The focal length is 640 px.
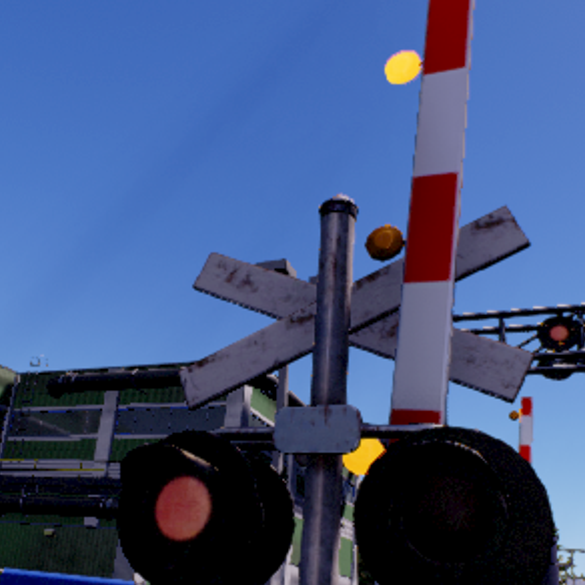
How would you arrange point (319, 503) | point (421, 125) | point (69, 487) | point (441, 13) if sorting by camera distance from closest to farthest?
point (319, 503) < point (421, 125) < point (441, 13) < point (69, 487)

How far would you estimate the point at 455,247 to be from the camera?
130 inches

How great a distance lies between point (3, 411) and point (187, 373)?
39235 mm

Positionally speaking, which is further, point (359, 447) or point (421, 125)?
point (421, 125)

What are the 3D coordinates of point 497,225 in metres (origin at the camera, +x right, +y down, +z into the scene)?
(1.02, -0.30, 3.42)

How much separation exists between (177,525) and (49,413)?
38067mm

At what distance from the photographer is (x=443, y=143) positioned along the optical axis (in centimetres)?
360

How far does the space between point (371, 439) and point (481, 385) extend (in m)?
0.59

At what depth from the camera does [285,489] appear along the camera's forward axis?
328cm

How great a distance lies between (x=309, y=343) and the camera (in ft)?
11.4

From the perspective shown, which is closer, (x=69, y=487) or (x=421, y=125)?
(x=421, y=125)

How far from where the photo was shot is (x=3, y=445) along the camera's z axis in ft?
122

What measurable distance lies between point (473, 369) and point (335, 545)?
1.08 meters

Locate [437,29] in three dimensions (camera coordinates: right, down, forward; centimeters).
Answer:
(79, -144, 396)

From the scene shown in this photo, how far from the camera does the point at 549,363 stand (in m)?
13.4

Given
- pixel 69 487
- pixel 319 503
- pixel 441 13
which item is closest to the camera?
pixel 319 503

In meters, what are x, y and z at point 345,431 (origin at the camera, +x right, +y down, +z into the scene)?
(0.23, 0.66, 2.91)

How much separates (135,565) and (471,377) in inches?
72.9

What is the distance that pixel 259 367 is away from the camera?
3.51 meters

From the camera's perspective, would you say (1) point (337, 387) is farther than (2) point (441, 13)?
No

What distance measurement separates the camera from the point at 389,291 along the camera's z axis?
346 cm

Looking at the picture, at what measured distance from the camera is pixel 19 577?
14558mm

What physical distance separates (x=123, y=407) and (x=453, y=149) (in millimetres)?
34663
